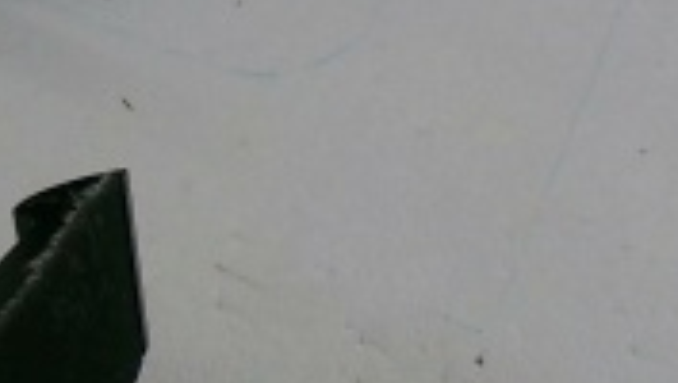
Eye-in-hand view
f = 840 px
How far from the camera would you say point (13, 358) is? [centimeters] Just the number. 7.7
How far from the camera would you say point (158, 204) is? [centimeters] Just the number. 20.8
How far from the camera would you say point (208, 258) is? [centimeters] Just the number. 19.8
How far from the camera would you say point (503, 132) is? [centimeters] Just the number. 23.8
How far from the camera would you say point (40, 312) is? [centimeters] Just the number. 8.3
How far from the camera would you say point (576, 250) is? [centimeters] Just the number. 21.0
